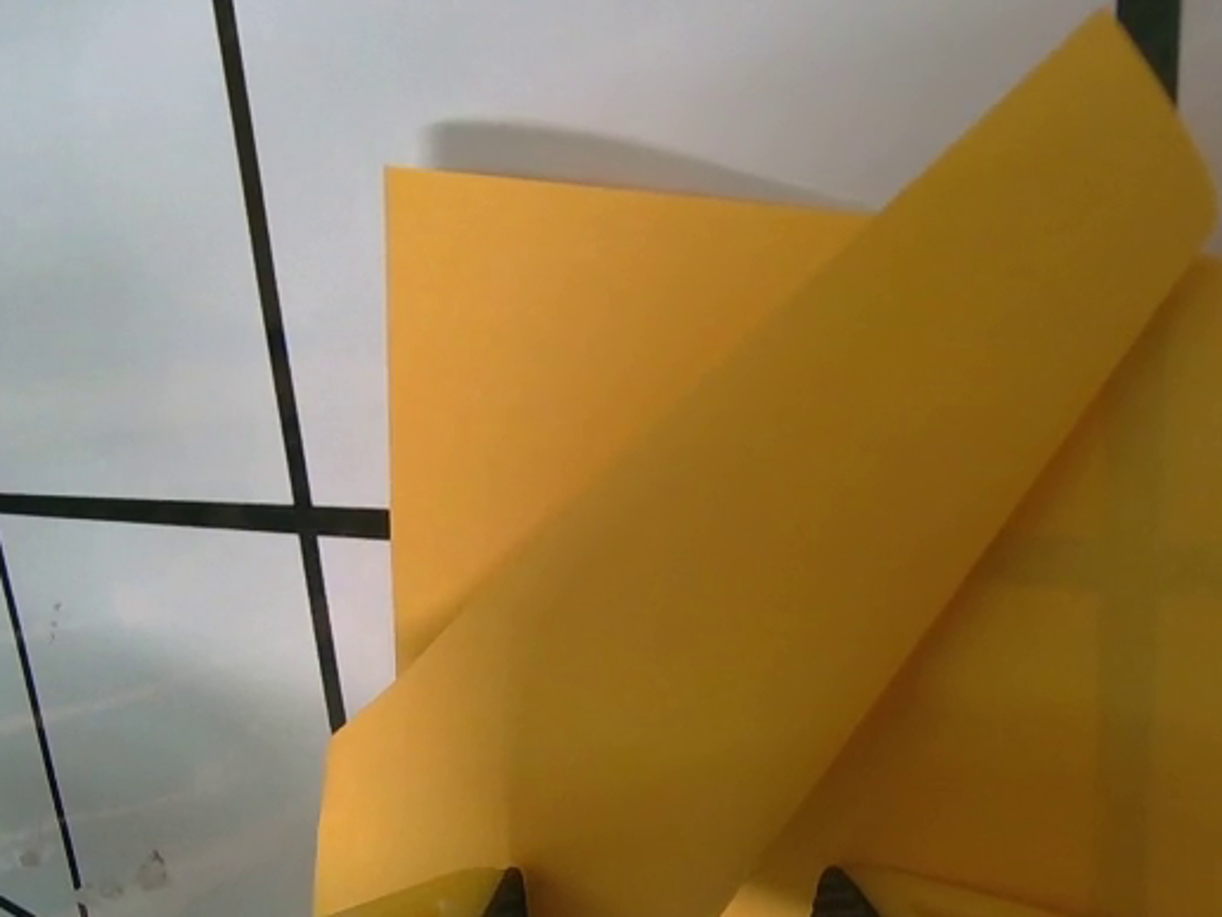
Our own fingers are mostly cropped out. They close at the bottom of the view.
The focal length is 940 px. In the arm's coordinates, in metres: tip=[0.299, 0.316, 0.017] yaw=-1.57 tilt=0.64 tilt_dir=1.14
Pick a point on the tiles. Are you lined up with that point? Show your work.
Tiles: at (117, 273)
Going straight down, the gripper lands at: (683, 910)
Gap right in the image ≈ -0.100 m
Gap up in the image ≈ 0.069 m
Image right, in the arm's axes = (cos(yaw), sin(yaw)) = (cos(-1.57), sin(-1.57)) = (0.001, -1.000)
Image up, in the arm's axes = (-sin(yaw), cos(yaw)) = (1.000, 0.001)
Move = gap right × image right + gap up × image up = -0.100 × (0.001, -1.000) + 0.069 × (1.000, 0.001) = (0.069, 0.100) m
New position = tip + move = (0.299, 0.316) + (0.069, 0.100) = (0.368, 0.416) m
Distance to move = √(0.069² + 0.100²) = 0.121 m
Lined up (within 0.02 m)? 0.121 ≥ 0.02, so no
